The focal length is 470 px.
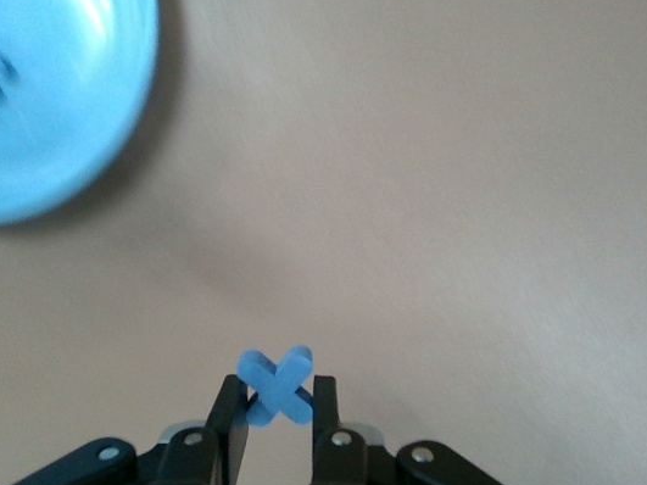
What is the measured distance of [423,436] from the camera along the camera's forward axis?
25.8 centimetres

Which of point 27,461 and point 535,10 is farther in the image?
point 27,461

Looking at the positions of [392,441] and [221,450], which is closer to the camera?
[221,450]

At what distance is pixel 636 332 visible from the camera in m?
0.249

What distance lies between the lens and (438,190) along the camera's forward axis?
24.8cm

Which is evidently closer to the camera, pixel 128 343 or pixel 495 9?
pixel 495 9

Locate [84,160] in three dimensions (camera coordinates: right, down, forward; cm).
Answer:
(-12.0, -4.1, 23.2)

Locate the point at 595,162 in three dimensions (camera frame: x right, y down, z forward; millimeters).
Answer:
(138, -41, 243)

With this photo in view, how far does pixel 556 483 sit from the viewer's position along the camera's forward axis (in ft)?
0.844

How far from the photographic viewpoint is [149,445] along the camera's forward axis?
264 mm

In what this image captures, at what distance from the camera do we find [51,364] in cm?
26.3

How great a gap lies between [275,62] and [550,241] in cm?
17.0

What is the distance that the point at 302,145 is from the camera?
9.80 inches

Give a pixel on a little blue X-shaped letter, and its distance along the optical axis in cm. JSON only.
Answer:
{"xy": [277, 385], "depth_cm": 14.7}

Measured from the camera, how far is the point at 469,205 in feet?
0.813

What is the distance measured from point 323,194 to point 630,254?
0.161 metres

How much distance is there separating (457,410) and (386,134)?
15.2cm

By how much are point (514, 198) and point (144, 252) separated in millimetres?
199
